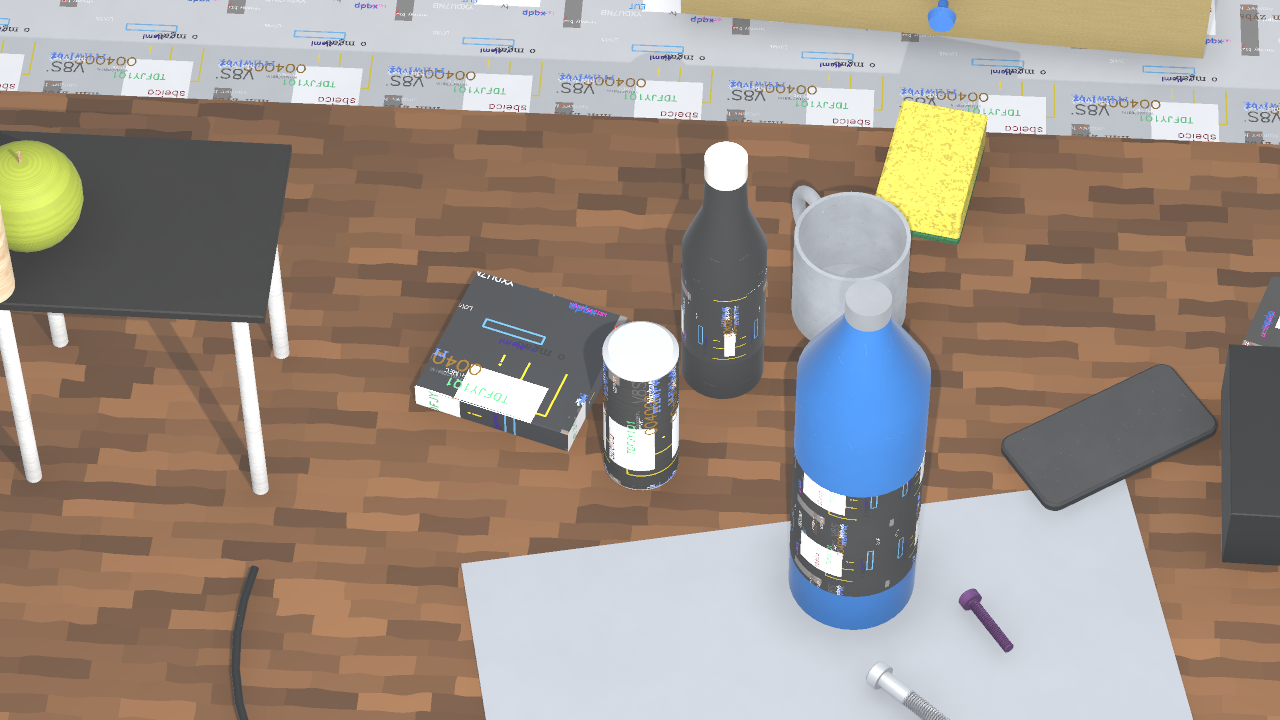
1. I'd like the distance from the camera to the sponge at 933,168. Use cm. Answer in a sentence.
As far as I can tell, the sponge at 933,168 is 312 cm from the camera.
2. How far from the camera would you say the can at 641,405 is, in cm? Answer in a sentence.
Seen from the camera, the can at 641,405 lies at a depth of 290 cm.
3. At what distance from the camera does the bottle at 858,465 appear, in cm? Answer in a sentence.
The bottle at 858,465 lies at roughly 276 cm from the camera.
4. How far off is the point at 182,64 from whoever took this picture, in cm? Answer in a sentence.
The distance between the camera and the point at 182,64 comes out to 409 cm.
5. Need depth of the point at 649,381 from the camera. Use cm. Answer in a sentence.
The z-distance from the camera to the point at 649,381 is 288 cm.
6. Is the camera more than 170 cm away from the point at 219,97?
yes
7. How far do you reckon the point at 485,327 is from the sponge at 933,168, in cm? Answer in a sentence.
Measured in 3D, the distance from the point at 485,327 to the sponge at 933,168 is 36 cm.
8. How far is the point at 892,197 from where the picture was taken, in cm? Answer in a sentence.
In camera coordinates, the point at 892,197 has a depth of 310 cm.
